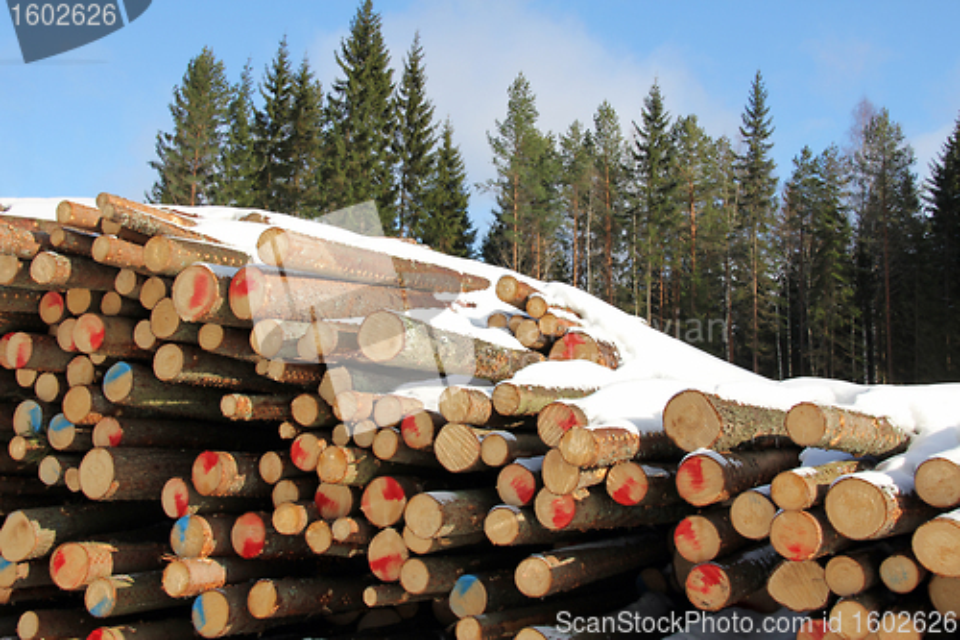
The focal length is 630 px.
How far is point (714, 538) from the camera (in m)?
3.203
